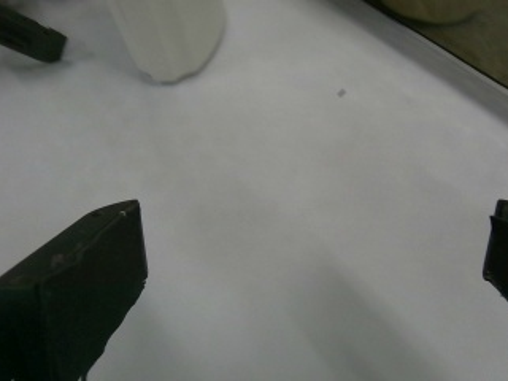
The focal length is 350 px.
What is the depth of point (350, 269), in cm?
15.5
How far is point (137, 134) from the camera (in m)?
0.201
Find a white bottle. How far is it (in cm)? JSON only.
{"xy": [170, 27], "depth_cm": 19.3}
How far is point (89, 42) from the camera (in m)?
0.245
